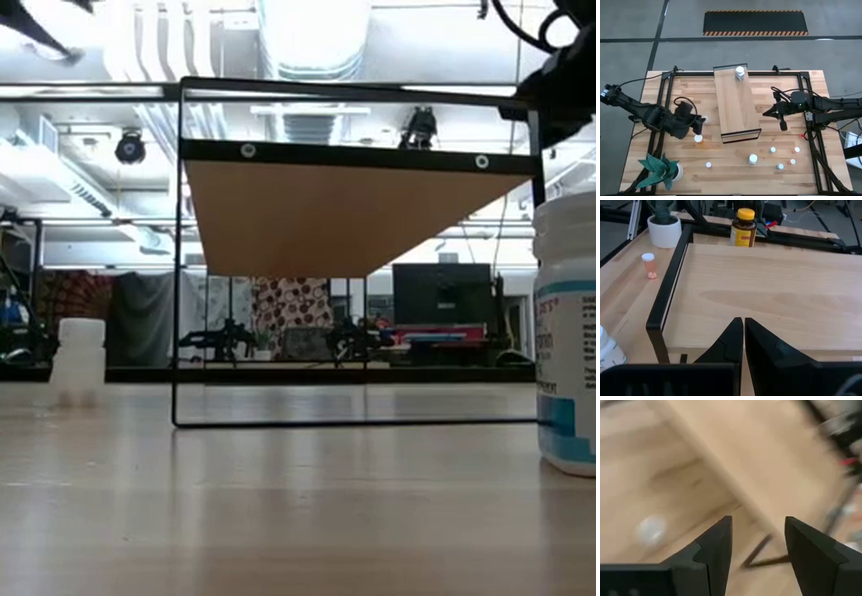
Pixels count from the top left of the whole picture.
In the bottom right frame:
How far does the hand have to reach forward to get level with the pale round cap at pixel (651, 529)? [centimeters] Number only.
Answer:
16.7
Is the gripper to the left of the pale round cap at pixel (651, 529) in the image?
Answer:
No.
